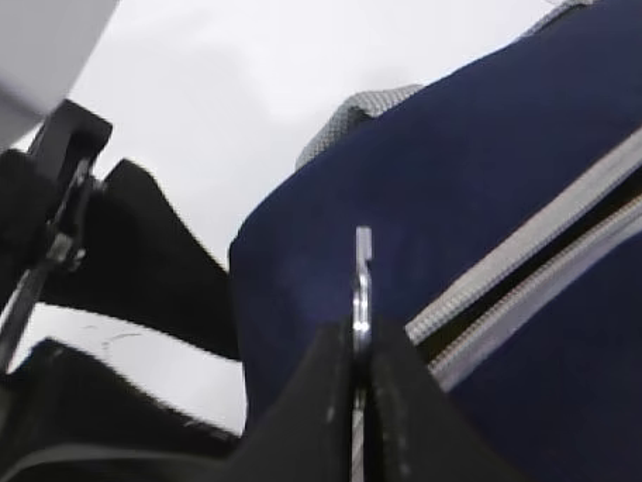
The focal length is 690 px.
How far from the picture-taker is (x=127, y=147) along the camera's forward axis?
490 millimetres

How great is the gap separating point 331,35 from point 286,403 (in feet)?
1.63

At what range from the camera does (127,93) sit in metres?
0.52

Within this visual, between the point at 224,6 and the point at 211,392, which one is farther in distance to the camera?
the point at 224,6

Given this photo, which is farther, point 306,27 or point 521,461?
point 306,27

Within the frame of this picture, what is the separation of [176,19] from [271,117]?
14.5 cm

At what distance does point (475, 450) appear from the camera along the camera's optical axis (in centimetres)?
7.9

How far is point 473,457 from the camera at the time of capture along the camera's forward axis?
0.08m

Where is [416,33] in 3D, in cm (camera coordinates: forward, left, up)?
(54.5, -7.6, 16.6)

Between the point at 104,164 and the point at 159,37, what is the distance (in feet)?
0.44

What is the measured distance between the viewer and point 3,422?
0.509 feet

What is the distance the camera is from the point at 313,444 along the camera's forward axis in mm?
81

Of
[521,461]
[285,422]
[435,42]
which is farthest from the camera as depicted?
[435,42]

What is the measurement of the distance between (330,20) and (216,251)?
0.24 metres

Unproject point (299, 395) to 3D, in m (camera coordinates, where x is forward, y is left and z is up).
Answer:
(0.092, 0.003, -0.020)

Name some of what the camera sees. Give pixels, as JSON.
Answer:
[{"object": "zipper", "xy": [583, 206]}]

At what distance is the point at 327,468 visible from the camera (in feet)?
0.25

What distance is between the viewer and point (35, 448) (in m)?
0.15
